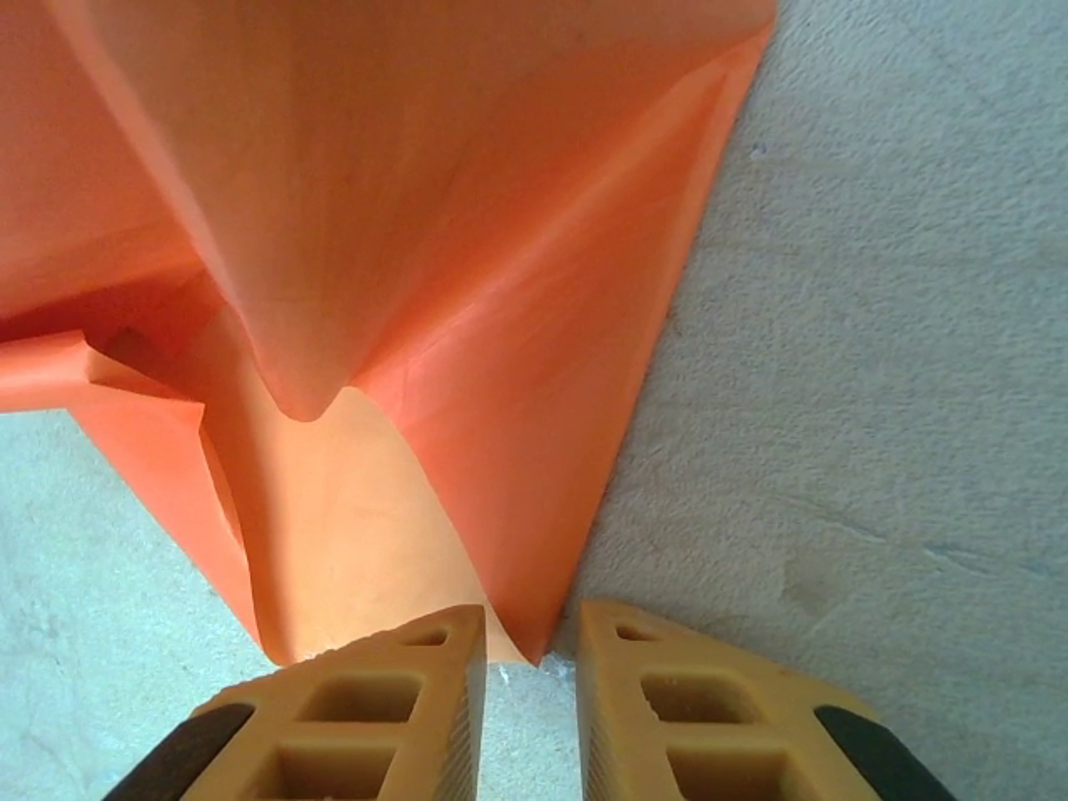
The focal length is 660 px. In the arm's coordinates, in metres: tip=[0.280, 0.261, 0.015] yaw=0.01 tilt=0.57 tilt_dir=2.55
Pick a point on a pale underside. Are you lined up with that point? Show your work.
Pale underside: pixel (342, 534)
Where the gripper would land: (541, 627)
Gap right in the image: about -0.038 m
Gap up in the image: about 0.007 m
Image right, in the arm's axes = (cos(yaw), sin(yaw)) = (cos(0.01), sin(0.01)) = (1.000, 0.010)
Image up, in the arm's axes = (-sin(yaw), cos(yaw)) = (-0.010, 1.000)
Move = gap right * image right + gap up * image up = -0.038 * (1.000, 0.010) + 0.007 * (-0.010, 1.000) = (-0.038, 0.007) m
Target = tip + move = (0.280, 0.261) + (-0.038, 0.007) = (0.242, 0.268) m
Distance to move = sqrt((-0.038)^2 + 0.007^2) = 0.039 m
Lined up (within 0.02 m)? 0.039 >= 0.02, so no
